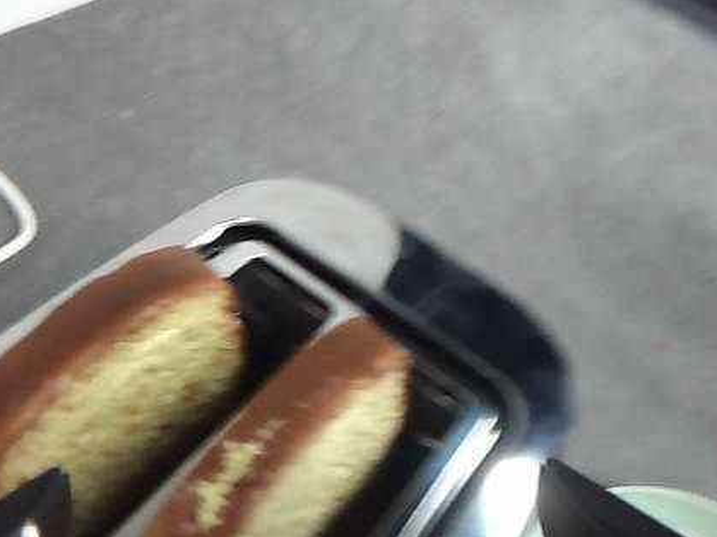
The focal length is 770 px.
the point at x=310, y=134 further from lens than the point at x=40, y=382
(yes/no)

yes

Farther one, the point at x=52, y=276 or the point at x=238, y=35?

point at x=238, y=35

So how far away from us is the point at x=645, y=112 in this picture in inches?

29.8

Estimate depth: the point at x=153, y=409. Give it in inches.

8.6

camera to the point at x=247, y=144 distance pls
Give it in inches.

23.6

distance the point at x=645, y=112 and the point at x=247, y=144
Give it in inches.

15.3

Distance from the point at x=310, y=134 to the point at x=153, y=409 in inches?

17.1

